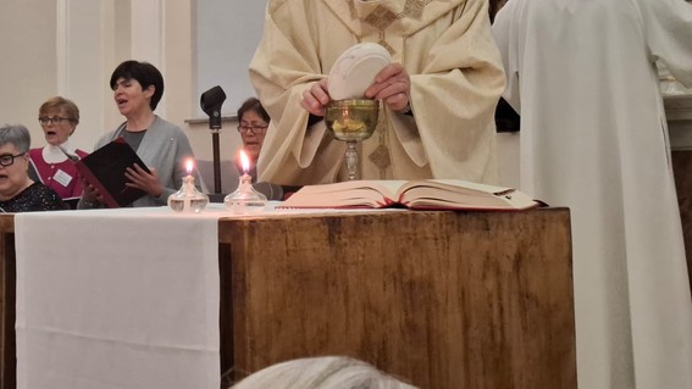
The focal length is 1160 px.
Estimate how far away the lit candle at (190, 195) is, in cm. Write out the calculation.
Edge pixels: (190, 158), (189, 211)
True size ≈ 11.3 cm
Apparent size = √((190 − 189)² + (211 − 158)²) = 53 px
Depth = focal length × true size / apparent size = 1160 × 11.3 / 53 = 247.3 cm
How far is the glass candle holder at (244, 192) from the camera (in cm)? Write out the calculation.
Edge pixels: (224, 201), (268, 201)
True size ≈ 9.3 cm
Apparent size = 268 − 224 = 44 px
Depth = focal length × true size / apparent size = 1160 × 9.3 / 44 = 245.2 cm
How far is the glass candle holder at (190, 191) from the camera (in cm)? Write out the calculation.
Edge pixels: (167, 199), (208, 199)
True size ≈ 8.7 cm
Apparent size = 208 − 167 = 41 px
Depth = focal length × true size / apparent size = 1160 × 8.7 / 41 = 246.1 cm
